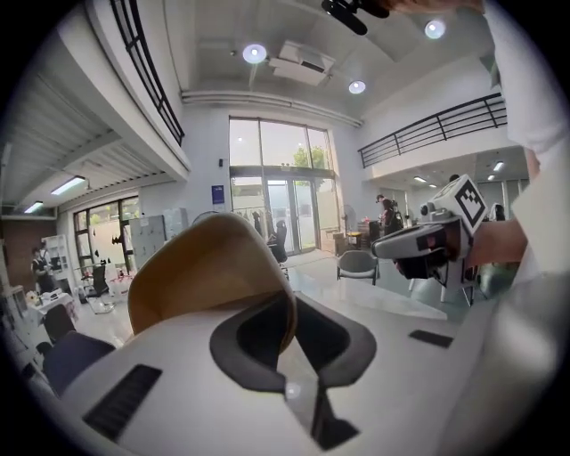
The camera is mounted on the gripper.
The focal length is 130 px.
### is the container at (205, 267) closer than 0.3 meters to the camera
Yes

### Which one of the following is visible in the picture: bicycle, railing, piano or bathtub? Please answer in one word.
Railing

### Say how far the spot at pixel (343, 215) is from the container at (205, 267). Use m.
4.68

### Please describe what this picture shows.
The picture shows a fisheye view of a bright, high-ceilinged indoor workspace with a white surface and dark gripper-like parts in front, a curved tan object, chairs, people in the background and tall glass doors.

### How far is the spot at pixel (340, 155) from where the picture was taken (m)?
4.34

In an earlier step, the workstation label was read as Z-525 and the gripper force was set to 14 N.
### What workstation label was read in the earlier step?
The workstation label was read as Z-525.

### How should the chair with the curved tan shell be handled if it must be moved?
Grip the shell firmly by its edge and move it slowly, keeping it clear of the nearby table and people.

